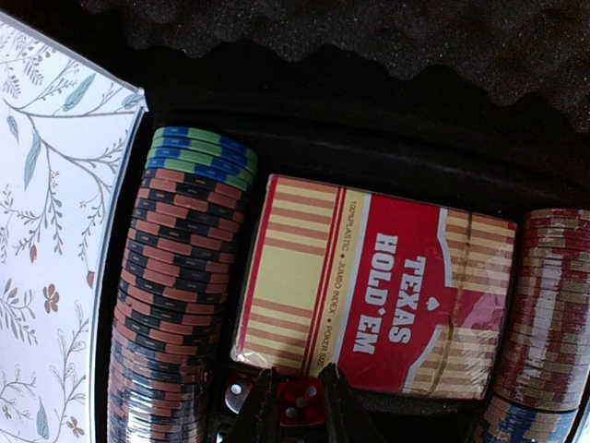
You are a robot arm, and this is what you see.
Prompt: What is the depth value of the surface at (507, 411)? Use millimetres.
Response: about 77 millimetres

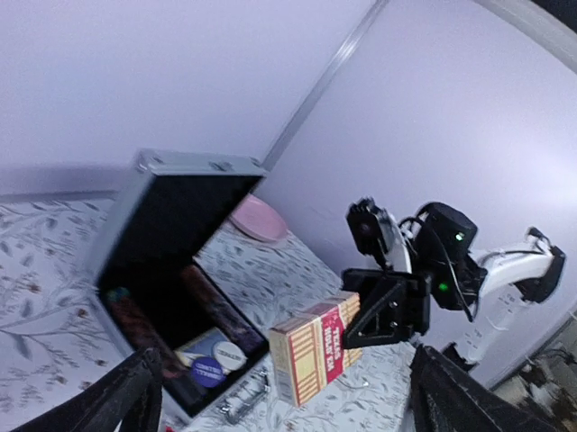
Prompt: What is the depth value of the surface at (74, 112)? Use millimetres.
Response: about 404 millimetres

